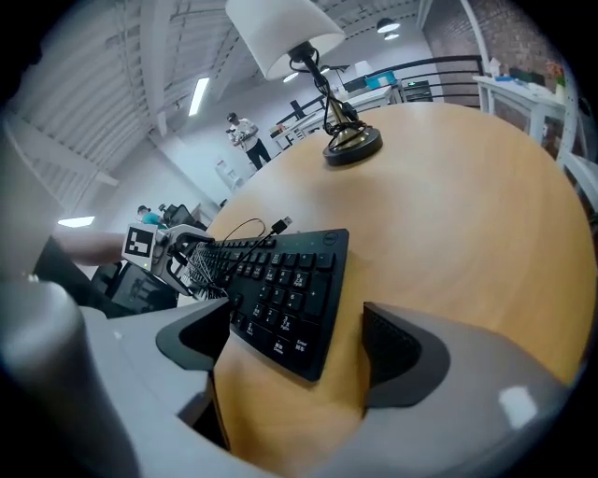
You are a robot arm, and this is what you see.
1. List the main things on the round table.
Keyboard, lamp, cables
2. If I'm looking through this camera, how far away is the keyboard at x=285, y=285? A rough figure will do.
13cm.
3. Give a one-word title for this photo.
Workspace
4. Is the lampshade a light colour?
Yes, the lampshade is white.
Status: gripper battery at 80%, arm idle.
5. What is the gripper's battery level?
The gripper's battery is at 80%.
